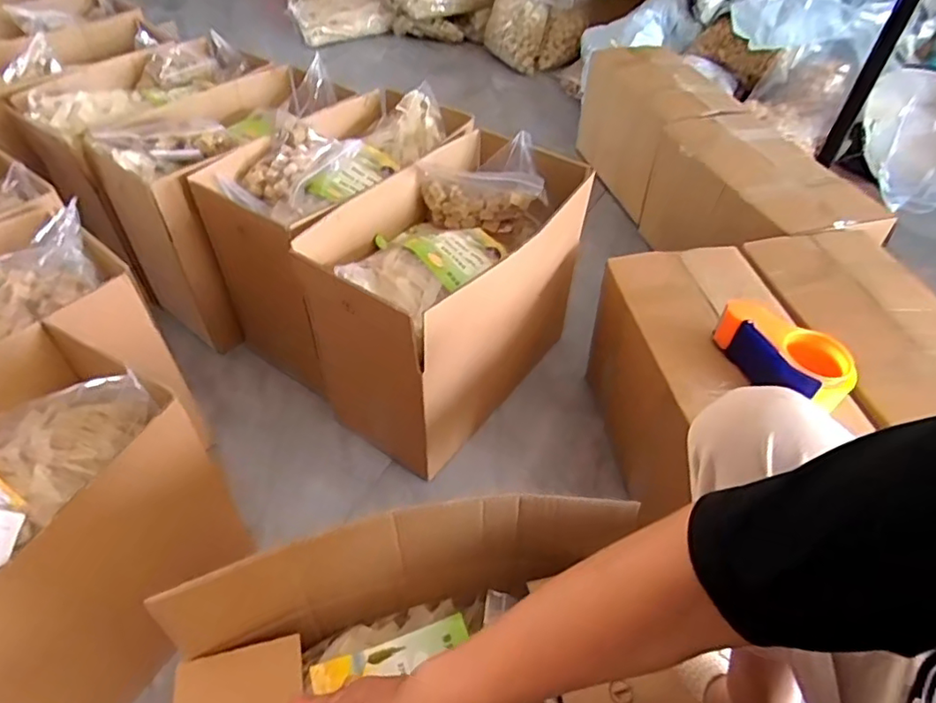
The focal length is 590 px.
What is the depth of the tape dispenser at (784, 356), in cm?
71.6
